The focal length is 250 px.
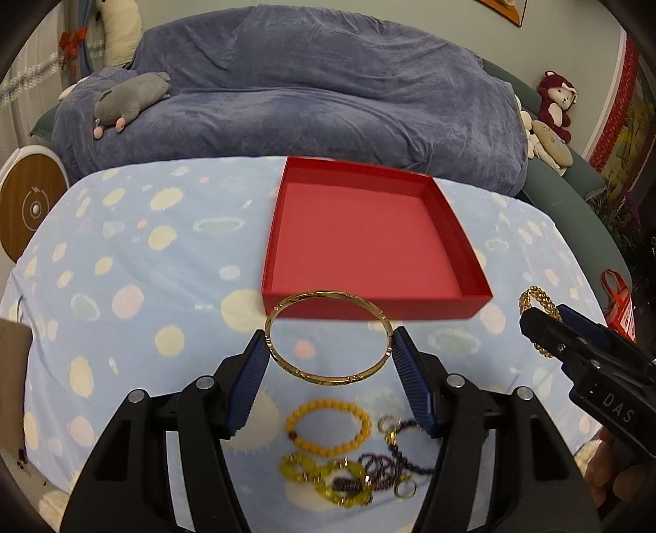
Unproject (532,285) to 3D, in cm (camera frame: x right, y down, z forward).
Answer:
(34.6, 3.3, 32.5)

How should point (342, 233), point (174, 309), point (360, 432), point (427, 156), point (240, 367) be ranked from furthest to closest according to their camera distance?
point (427, 156), point (342, 233), point (174, 309), point (360, 432), point (240, 367)

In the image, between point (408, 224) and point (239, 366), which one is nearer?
point (239, 366)

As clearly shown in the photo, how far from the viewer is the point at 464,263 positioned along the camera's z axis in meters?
0.289

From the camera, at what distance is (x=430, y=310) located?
0.241 metres

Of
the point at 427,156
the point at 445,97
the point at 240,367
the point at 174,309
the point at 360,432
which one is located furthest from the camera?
the point at 445,97

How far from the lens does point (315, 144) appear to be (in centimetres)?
78.5

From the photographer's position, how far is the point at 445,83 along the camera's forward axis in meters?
0.947

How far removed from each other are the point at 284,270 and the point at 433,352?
18.6cm

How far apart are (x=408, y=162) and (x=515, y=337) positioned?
0.779 m

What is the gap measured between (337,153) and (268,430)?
83.3cm

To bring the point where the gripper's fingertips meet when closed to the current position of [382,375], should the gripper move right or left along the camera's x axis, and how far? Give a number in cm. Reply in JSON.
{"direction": "right", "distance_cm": 5.1}

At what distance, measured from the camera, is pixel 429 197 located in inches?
15.30

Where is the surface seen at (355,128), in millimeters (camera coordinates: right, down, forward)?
(93, -477, 777)

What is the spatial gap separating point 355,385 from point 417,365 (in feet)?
0.494

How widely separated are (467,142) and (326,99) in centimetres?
60.9

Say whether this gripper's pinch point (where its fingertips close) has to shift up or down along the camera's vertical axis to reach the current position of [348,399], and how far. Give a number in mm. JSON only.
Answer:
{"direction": "down", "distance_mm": 83}

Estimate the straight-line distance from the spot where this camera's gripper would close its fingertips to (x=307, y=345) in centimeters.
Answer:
10.9

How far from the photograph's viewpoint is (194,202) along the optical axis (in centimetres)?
33.4

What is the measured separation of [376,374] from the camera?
22.0 centimetres

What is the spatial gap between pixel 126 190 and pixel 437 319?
538 millimetres

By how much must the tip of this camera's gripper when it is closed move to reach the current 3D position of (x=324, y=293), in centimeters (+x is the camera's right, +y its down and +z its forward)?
(-0.2, -2.0, 1.0)

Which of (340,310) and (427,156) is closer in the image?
(340,310)

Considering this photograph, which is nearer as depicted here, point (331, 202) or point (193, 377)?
point (193, 377)

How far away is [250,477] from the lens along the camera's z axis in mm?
145

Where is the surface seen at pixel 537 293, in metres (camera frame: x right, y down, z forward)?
(0.157, 0.020, 0.141)

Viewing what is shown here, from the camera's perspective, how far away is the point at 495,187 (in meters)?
0.942
